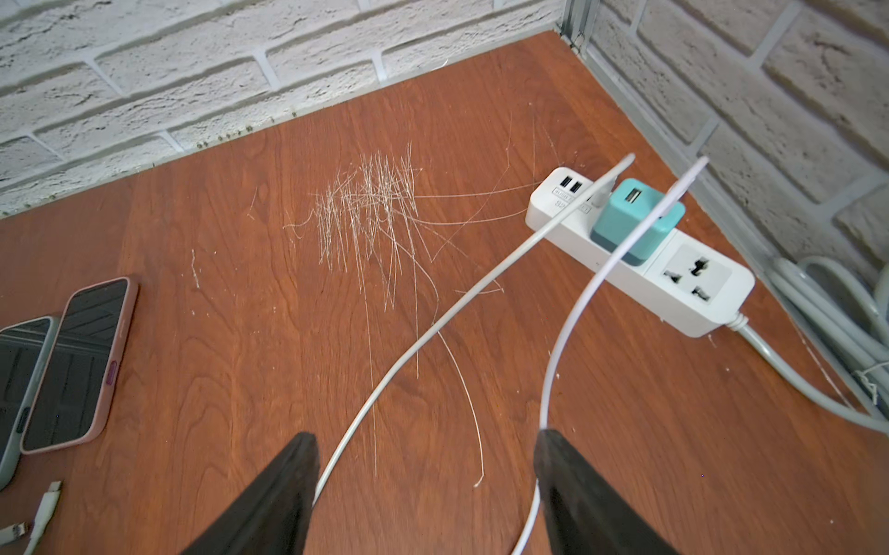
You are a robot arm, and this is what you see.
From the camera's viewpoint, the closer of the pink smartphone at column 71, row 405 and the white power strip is the white power strip.
